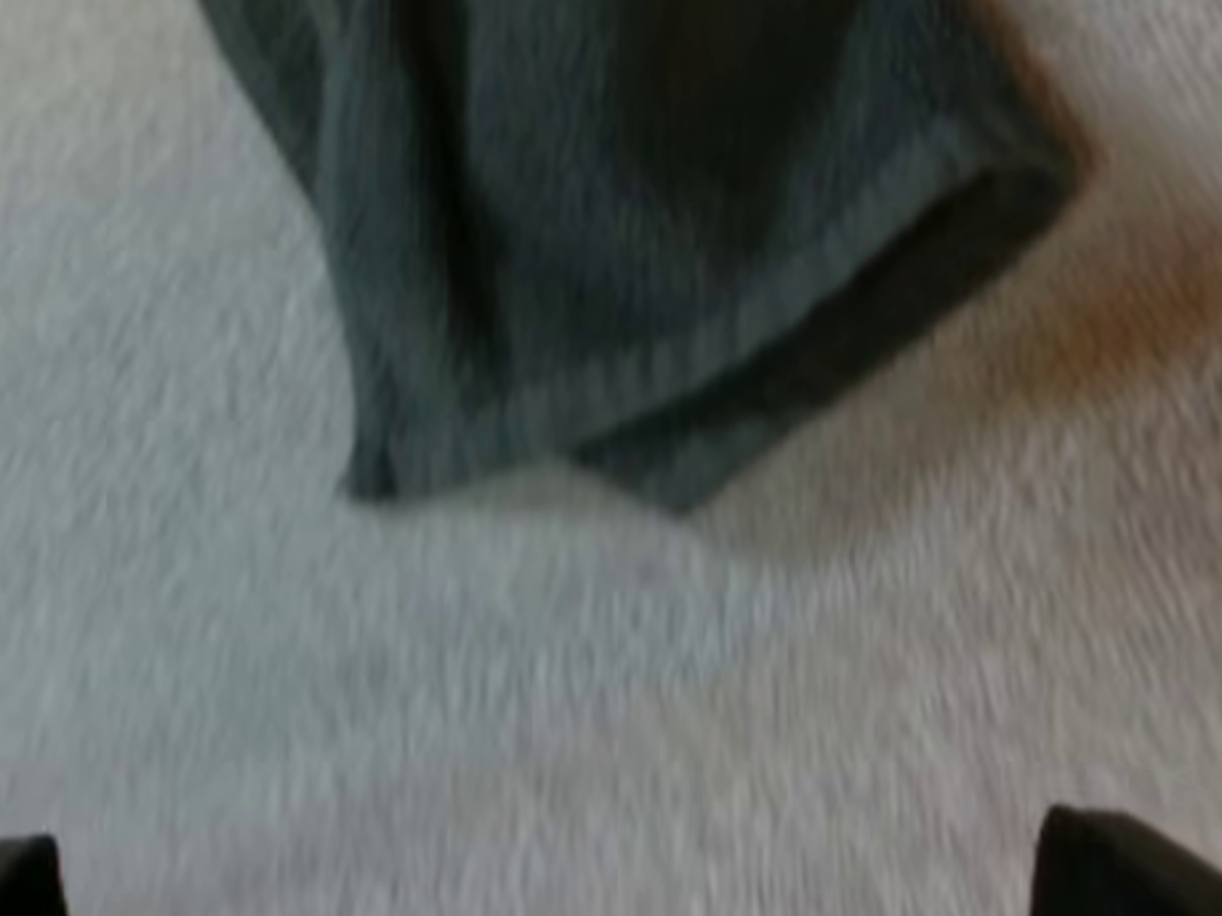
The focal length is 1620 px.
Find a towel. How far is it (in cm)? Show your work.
Location: (645, 174)
Edge pixels: (315, 209), (1058, 209)
Size in pixels = 1058 - 315 = 743 px
Real size ≈ 14.8 cm
Depth = focal length * real size / size in pixels = 1620 * 14.8 / 743 = 32.3 cm
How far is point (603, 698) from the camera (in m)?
0.308
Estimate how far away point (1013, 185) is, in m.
0.285
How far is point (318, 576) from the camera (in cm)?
34.1
